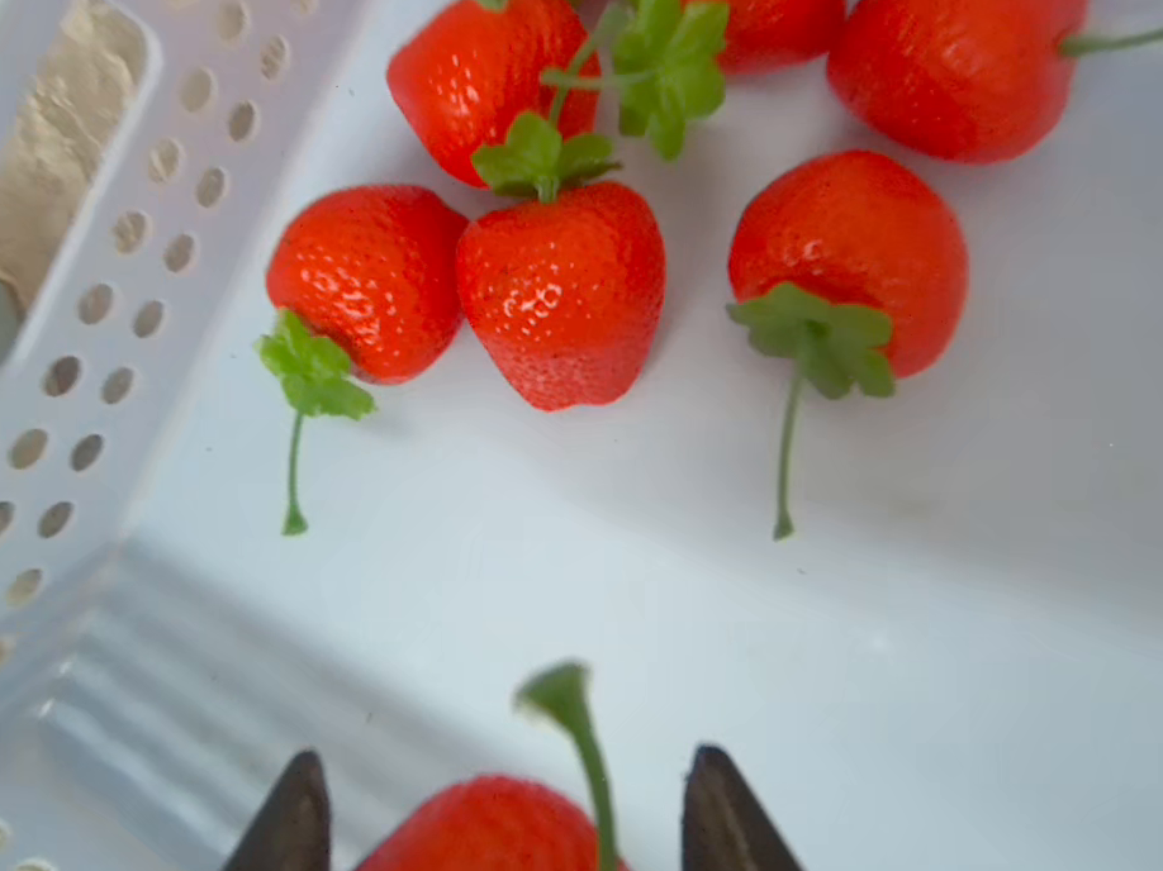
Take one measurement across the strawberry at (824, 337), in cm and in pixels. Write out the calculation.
Physical span ≈ 3.4 cm
Edge pixels: (728, 257), (891, 394)
Apparent span = √((891 − 728)² + (394 − 257)²) = 213 px
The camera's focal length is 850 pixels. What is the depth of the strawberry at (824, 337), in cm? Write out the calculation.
Distance = focal length × physical span / apparent span = 850 × 3.4 / 213 = 13.6 cm
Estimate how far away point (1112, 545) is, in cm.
15.1
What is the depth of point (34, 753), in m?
0.19
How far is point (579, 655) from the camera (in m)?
0.17
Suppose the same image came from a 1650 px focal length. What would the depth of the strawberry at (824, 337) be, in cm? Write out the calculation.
Distance = focal length × physical span / apparent span = 1650 × 3.4 / 213 = 26.3 cm
